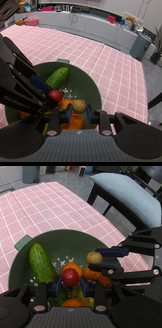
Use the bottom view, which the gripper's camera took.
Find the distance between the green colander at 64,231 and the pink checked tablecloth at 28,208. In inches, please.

I'd say 8.4 in.

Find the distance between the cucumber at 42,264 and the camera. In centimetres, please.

I'd say 15.9 cm.

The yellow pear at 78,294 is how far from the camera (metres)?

0.165 m or so.

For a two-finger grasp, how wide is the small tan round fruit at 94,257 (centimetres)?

I'd say 2.7 cm.

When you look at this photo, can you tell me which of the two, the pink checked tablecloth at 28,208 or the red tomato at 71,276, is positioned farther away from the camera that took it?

The pink checked tablecloth is deeper.

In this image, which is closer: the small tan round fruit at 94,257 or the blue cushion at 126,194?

Looks like the small tan round fruit.

